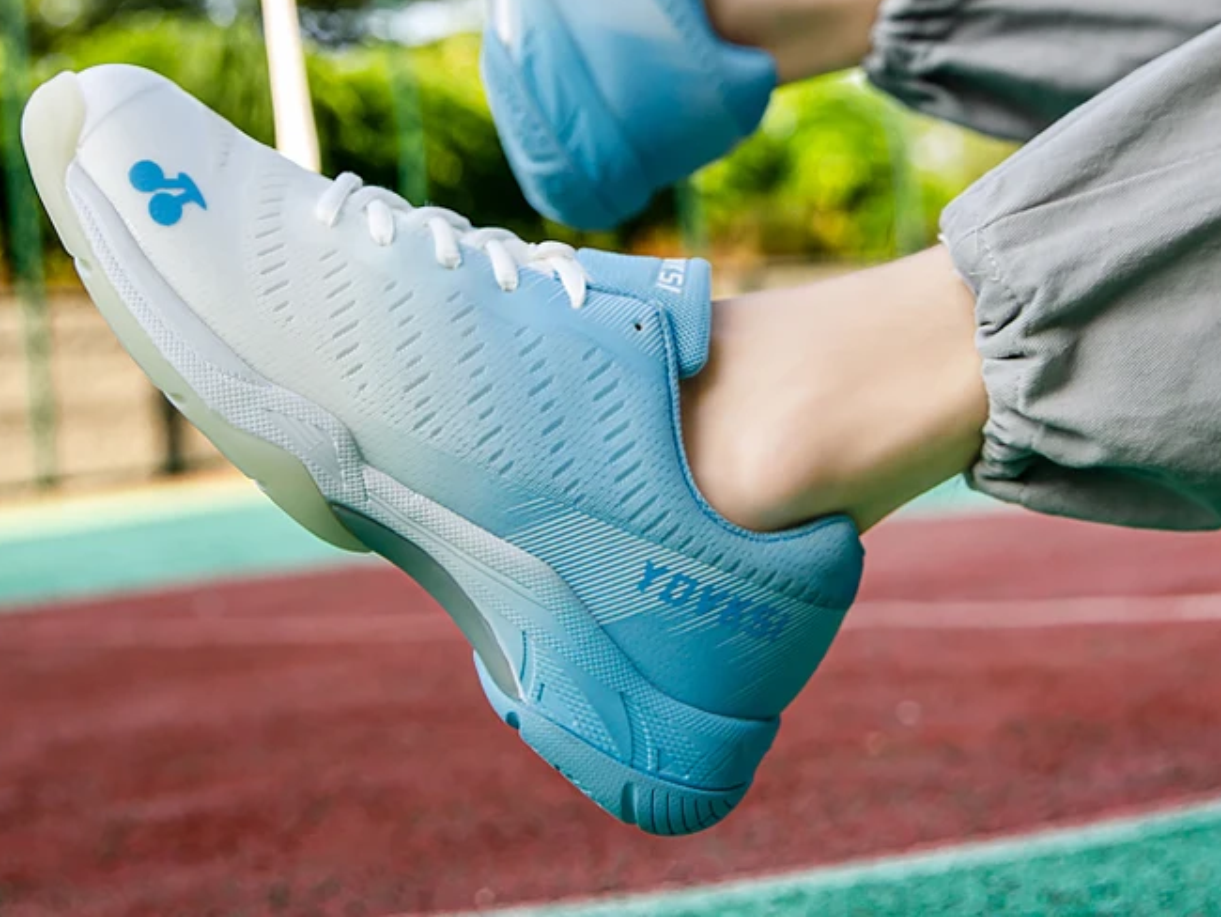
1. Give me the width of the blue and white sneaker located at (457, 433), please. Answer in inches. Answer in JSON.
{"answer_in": 4.1}
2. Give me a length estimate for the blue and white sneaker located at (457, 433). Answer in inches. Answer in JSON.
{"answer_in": 10.4}
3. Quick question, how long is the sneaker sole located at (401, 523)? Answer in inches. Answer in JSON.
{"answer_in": 10.6}
